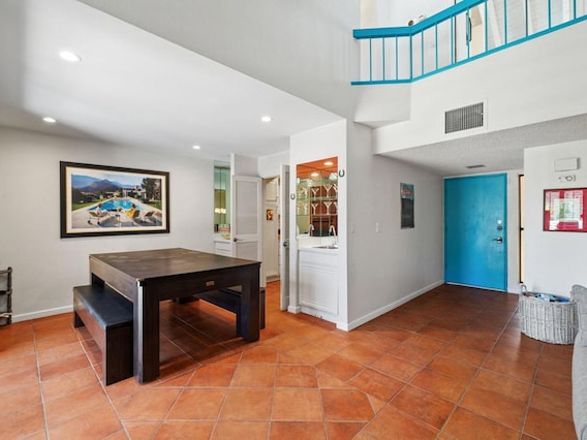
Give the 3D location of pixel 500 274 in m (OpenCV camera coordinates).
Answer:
(3.48, 0.91, 4.96)

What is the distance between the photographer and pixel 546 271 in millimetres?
3500

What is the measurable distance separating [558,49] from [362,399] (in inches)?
124

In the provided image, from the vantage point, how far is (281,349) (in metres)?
2.82

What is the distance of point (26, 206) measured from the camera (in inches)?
144

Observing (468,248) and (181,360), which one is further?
(468,248)

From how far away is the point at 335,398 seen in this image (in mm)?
2074

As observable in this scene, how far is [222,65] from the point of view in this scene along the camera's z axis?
2.15 m

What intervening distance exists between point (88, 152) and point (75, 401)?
11.0ft

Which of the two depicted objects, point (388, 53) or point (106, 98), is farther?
point (388, 53)

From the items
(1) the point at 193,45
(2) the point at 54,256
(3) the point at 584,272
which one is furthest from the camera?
(2) the point at 54,256

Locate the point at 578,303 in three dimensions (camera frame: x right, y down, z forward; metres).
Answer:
(1.84, 0.54, 1.91)

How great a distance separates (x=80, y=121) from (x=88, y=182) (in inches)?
43.6

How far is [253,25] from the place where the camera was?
7.69 feet

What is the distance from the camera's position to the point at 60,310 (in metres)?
3.89

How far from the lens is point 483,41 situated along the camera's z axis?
4335 millimetres

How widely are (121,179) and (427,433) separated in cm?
468

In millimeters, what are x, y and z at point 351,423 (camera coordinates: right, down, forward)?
(359, 1259, 1814)

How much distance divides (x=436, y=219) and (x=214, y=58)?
15.5ft

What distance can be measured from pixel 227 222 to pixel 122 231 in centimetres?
371

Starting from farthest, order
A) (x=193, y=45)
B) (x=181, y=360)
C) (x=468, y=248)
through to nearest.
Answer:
1. (x=468, y=248)
2. (x=181, y=360)
3. (x=193, y=45)

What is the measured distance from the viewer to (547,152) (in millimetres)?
3445

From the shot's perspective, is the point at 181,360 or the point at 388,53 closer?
the point at 181,360
